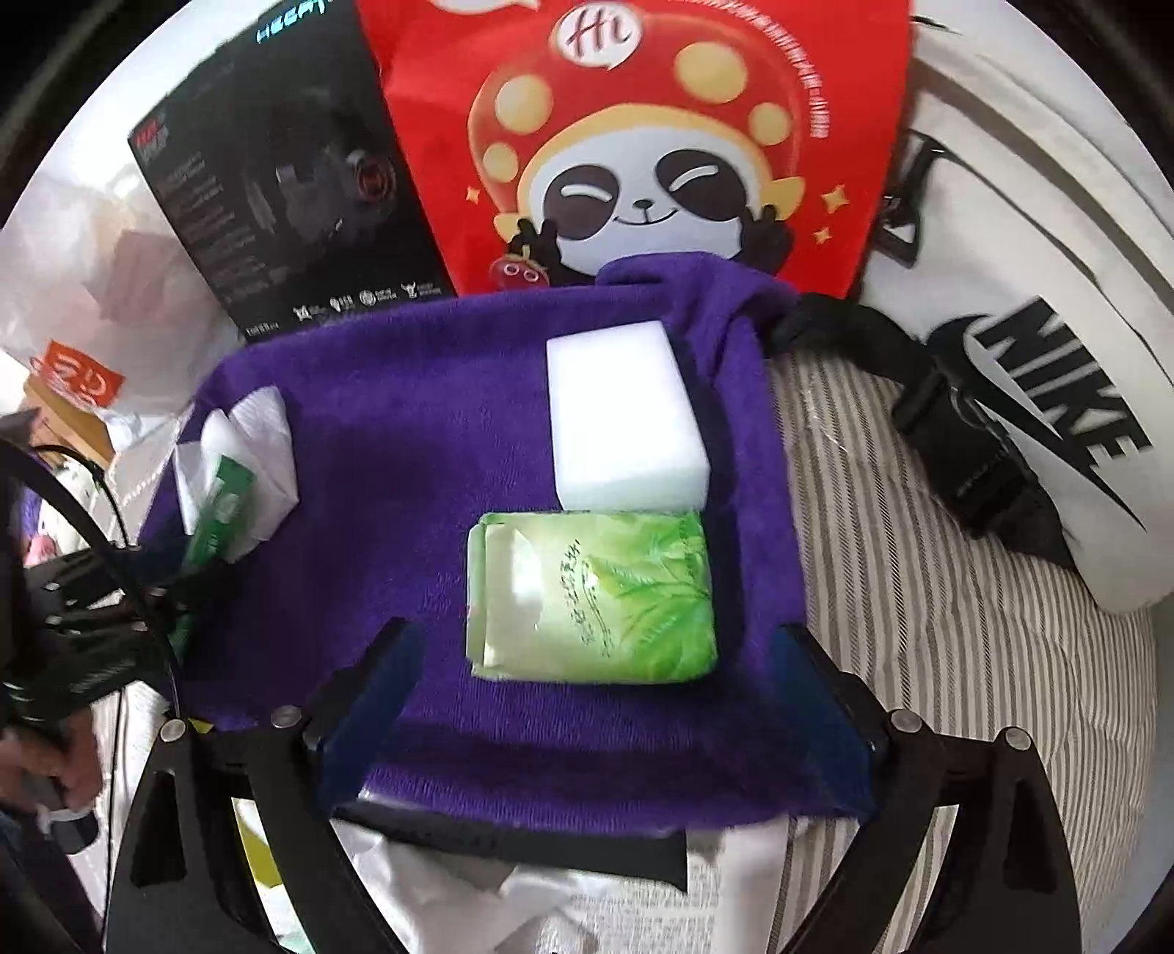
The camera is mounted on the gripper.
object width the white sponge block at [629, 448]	4.9 centimetres
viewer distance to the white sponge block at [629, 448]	14.7 centimetres
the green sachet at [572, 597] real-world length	7.4 centimetres
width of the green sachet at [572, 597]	5.2 centimetres
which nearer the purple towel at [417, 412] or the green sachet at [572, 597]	The green sachet
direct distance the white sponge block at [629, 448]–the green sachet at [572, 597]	5.2 centimetres
